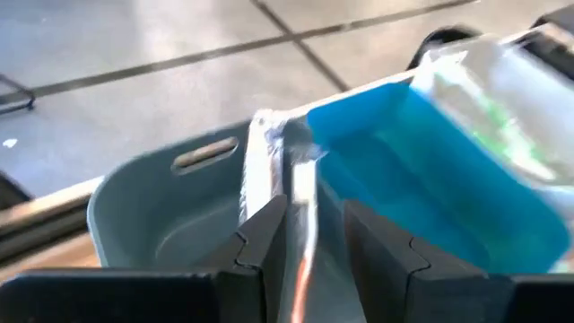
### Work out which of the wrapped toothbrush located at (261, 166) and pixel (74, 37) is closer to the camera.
wrapped toothbrush located at (261, 166)

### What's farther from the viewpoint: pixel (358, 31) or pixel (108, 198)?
pixel (358, 31)

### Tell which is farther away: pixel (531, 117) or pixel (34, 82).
pixel (34, 82)

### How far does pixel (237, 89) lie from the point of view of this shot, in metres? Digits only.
1.66

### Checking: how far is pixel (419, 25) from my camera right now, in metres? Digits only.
2.55

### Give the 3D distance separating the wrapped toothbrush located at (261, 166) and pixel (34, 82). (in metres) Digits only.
1.78

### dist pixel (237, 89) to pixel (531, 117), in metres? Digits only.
1.49

